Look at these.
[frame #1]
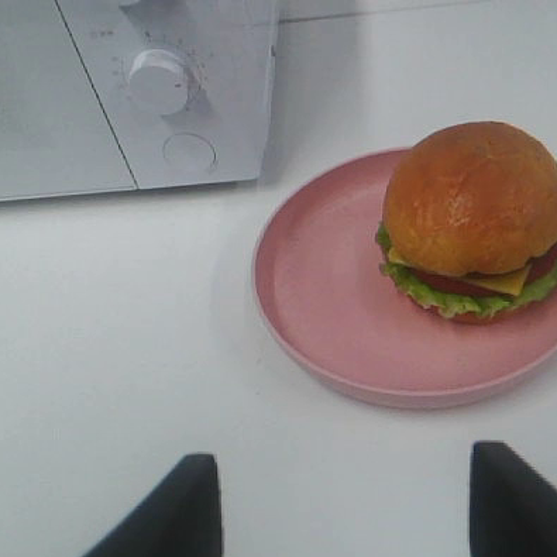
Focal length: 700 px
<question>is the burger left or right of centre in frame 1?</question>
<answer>right</answer>
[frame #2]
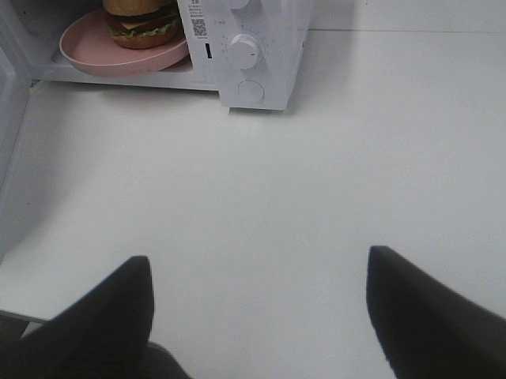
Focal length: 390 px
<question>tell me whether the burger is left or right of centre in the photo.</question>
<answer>left</answer>
